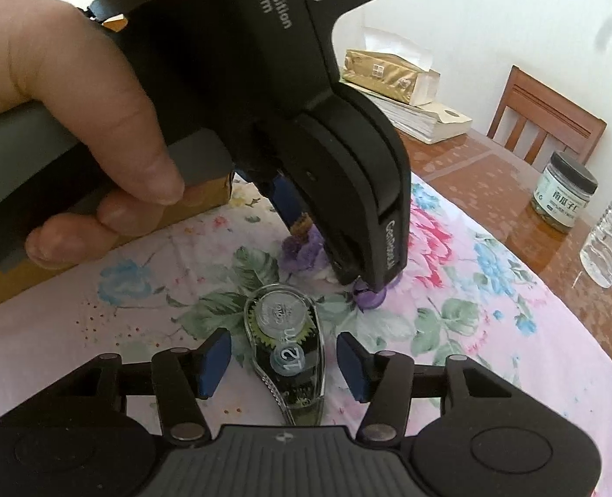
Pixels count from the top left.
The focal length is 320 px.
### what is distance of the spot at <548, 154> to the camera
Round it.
0.84 meters

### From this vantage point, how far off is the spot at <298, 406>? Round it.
0.13 meters

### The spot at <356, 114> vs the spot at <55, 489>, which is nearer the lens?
the spot at <55, 489>

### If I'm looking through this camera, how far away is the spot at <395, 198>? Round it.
0.09 meters

